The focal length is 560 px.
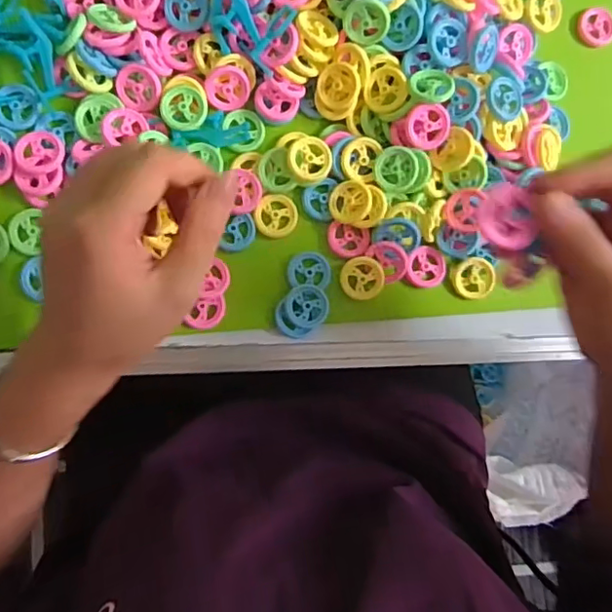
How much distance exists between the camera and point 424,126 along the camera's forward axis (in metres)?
0.371

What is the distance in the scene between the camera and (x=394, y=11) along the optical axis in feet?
1.202

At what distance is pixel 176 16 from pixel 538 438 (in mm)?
664

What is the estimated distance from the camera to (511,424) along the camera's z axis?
0.790m

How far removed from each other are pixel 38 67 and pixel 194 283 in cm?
19.6

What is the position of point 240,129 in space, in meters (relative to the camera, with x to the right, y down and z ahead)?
(-0.045, -0.120, 0.384)

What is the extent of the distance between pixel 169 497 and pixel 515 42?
39.5cm

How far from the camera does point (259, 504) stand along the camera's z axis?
347 millimetres

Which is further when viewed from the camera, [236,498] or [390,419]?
[390,419]

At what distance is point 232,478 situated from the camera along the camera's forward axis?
37.2cm

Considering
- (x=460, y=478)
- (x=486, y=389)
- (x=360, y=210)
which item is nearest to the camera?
(x=360, y=210)

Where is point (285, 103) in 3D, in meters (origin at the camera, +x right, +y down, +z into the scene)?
(-0.014, -0.139, 0.387)

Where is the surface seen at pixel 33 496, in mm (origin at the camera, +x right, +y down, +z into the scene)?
(-173, 121, 358)

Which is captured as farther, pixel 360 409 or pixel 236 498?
pixel 360 409

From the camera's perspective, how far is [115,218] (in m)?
0.252

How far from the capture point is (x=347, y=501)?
35.8cm

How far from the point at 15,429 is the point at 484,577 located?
269mm

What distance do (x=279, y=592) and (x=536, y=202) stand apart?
0.758 ft

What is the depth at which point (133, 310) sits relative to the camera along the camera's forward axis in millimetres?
272

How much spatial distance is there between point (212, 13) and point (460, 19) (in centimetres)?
16.3

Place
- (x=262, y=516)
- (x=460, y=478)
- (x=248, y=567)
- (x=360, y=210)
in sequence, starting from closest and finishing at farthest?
(x=248, y=567) < (x=262, y=516) < (x=360, y=210) < (x=460, y=478)

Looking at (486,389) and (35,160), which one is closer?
(35,160)

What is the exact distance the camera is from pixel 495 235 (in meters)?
0.276
